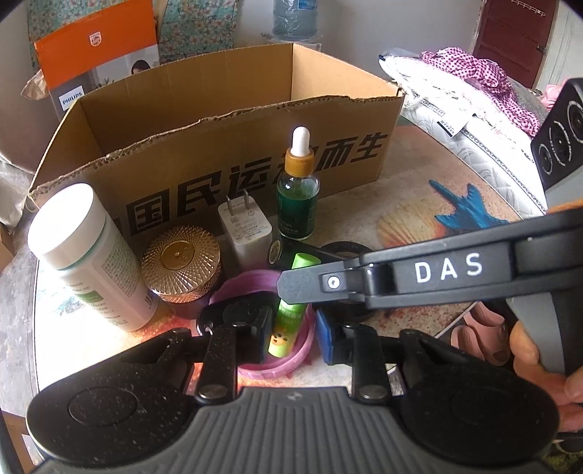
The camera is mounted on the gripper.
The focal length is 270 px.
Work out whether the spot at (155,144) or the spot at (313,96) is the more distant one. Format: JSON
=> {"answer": "spot at (313,96)"}
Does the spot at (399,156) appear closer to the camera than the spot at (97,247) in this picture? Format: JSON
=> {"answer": false}
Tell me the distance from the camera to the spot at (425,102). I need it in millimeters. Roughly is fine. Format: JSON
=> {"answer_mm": 518}
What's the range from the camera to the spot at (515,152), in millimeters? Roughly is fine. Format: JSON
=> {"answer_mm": 353}
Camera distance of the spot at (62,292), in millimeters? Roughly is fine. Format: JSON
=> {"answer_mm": 194}
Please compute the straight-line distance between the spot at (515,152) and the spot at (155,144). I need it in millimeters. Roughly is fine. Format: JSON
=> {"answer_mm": 551}
